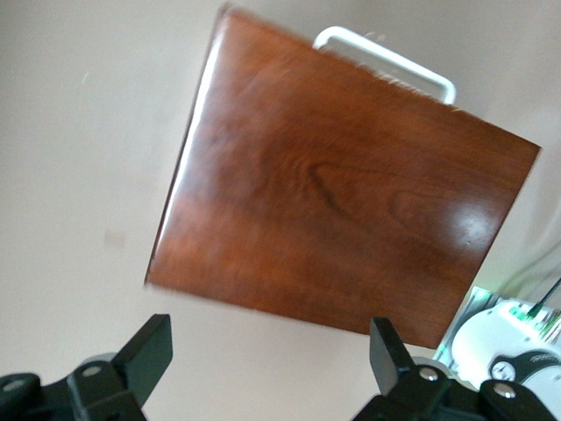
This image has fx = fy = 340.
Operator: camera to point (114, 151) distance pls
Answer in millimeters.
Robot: ~478 millimeters
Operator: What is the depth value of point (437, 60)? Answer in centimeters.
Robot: ~51.5 centimeters
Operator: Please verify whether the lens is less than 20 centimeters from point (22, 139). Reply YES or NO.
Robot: NO
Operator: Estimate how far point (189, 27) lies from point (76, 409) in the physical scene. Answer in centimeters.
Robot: ~47.2 centimeters
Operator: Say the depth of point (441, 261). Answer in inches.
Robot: ~14.5 inches
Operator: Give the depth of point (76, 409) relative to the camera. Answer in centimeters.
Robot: ~9.5 centimeters
